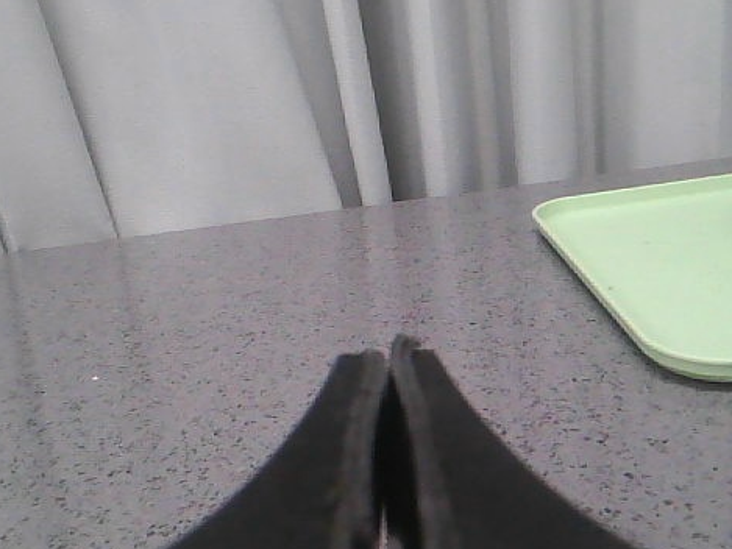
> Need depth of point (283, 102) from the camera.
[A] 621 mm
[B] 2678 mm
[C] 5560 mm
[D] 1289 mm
[A]
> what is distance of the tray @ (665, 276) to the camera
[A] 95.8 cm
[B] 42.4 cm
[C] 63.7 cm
[B]
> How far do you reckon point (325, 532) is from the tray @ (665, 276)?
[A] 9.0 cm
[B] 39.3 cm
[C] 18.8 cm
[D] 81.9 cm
[B]
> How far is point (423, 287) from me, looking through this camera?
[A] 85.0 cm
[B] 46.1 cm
[B]
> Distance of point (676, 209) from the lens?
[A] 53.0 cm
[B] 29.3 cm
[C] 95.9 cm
[A]
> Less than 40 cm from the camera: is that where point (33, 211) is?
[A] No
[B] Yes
[A]
